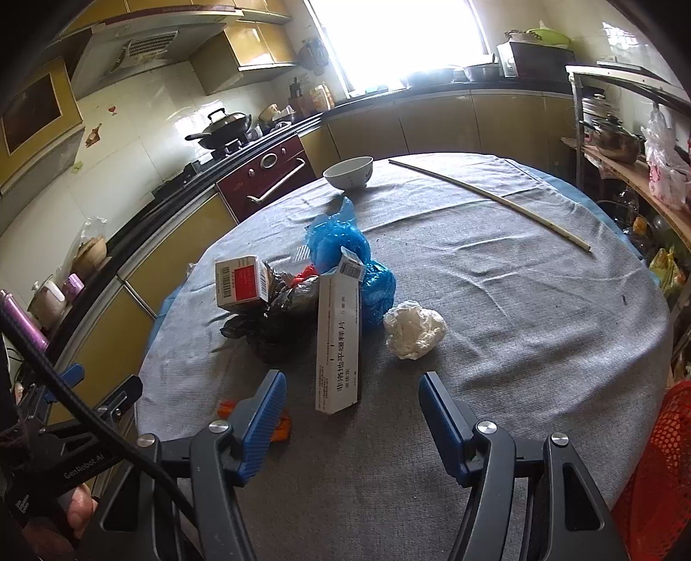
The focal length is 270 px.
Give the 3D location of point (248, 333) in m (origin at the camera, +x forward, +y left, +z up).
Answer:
(0.248, 0.099, -0.028)

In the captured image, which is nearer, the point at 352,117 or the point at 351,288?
the point at 351,288

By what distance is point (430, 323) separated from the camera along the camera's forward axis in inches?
8.68

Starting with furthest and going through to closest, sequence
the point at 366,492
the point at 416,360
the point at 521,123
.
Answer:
the point at 521,123 → the point at 416,360 → the point at 366,492

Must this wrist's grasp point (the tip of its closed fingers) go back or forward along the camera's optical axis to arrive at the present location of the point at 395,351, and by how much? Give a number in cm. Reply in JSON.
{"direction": "forward", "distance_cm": 9.1}

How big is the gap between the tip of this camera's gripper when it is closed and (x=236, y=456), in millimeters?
73

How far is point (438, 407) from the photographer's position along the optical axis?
0.09 meters

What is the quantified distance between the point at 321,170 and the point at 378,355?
1313 millimetres

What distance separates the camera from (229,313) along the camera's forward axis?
0.38 m

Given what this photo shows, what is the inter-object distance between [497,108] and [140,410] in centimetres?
172.9

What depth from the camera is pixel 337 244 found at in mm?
196

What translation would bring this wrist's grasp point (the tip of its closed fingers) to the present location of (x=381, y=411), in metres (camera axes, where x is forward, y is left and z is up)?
(0.077, -0.026, -0.051)

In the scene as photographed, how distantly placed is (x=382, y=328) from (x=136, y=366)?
0.63 metres

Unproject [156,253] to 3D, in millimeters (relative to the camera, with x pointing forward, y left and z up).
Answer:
(555, 507, 134)

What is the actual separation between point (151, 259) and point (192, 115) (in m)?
1.17

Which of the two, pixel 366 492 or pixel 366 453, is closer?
pixel 366 492

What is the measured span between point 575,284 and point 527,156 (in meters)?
1.36

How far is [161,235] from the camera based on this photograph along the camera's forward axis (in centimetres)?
56.5

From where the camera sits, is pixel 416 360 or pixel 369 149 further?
pixel 369 149

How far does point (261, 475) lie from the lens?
0.628ft

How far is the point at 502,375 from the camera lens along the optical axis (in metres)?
0.19

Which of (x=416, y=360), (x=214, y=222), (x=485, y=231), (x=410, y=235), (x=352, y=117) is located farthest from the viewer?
(x=352, y=117)

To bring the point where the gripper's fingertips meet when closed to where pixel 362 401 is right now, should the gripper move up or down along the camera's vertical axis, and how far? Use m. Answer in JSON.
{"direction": "down", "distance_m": 0.047}

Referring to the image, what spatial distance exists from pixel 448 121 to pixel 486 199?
1.12m

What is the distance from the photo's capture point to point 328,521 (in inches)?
5.89

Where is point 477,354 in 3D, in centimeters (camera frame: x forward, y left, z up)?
(20.9, -11.1, -4.4)

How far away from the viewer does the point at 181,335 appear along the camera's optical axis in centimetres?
39.2
